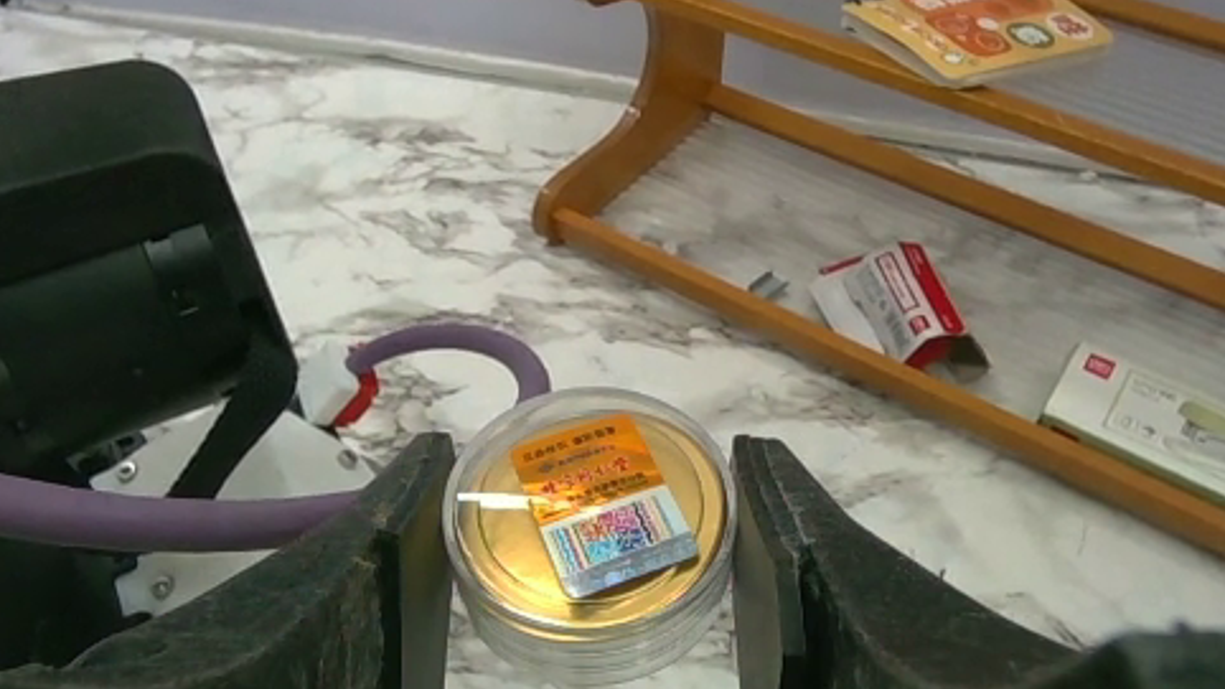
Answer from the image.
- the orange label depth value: 13.8 cm
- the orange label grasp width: 1.8 cm
